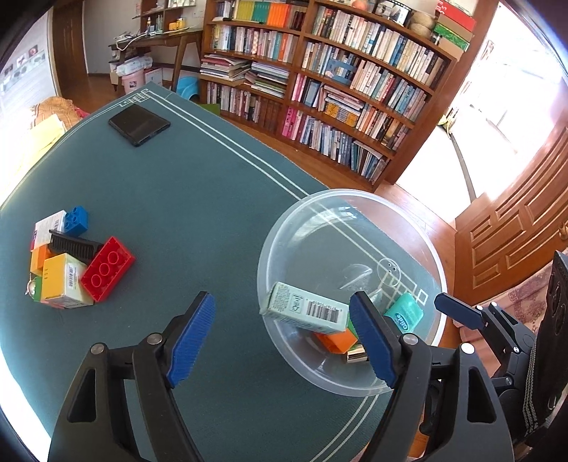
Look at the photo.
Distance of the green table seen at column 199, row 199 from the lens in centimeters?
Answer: 25.2
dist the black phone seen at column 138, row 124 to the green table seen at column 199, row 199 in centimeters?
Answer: 23.4
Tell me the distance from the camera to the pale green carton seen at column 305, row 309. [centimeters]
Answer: 15.2
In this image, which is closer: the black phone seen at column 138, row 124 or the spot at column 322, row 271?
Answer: spot at column 322, row 271
